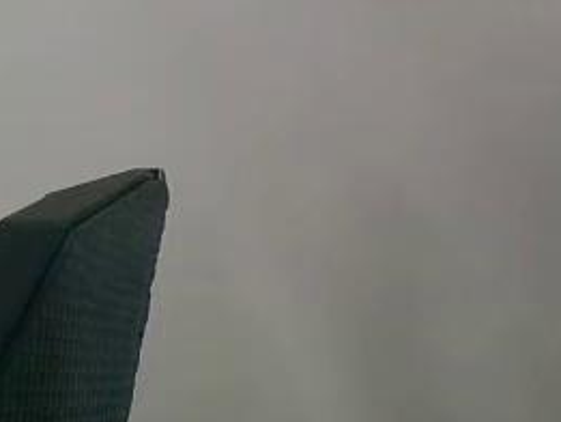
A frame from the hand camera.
I want to know how far the spot at [430, 261] is from the camera. (in inches) Format: JSON -> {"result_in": 8.0}
Estimate the distance from the camera to the spot at [5, 347]. (in inches) Format: JSON -> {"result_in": 2.6}
Estimate the distance from the camera to the spot at [394, 3]. (in inches) Format: JSON -> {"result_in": 10.7}
Is the spot at [465, 384] set back farther from the camera than the spot at [127, 360]? Format: JSON -> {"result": true}
distance from camera to the spot at [1, 237]? (in inches) Format: JSON -> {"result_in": 3.1}
Is the spot at [450, 397] in excess of 3in from the lens? Format: JSON -> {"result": true}
Please determine how far apart the spot at [430, 261] and the spot at [1, 237] are. (in inches) Format: JSON -> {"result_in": 5.4}
